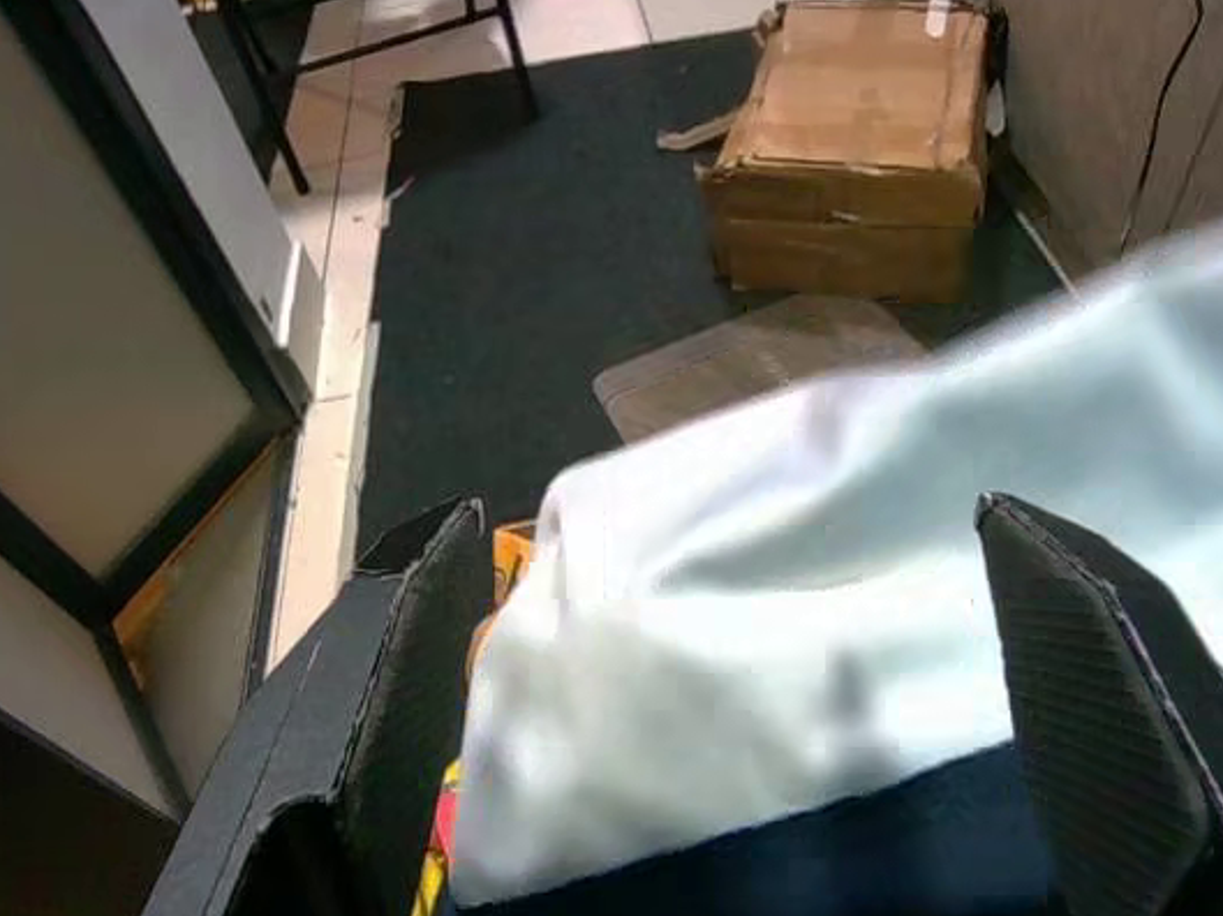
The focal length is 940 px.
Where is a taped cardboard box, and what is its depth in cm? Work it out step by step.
Location: (856, 139)
Opposite edges: (720, 147), (986, 152)
Size in the image = sqrt((986 - 720)^2 + (152 - 147)^2) = 266 px
Physical size ≈ 27.4 cm
Distance = focal length * physical size / size in the image = 940 * 27.4 / 266 = 96.8 cm
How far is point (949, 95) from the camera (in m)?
0.996
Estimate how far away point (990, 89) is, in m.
1.076
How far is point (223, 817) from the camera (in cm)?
6.6
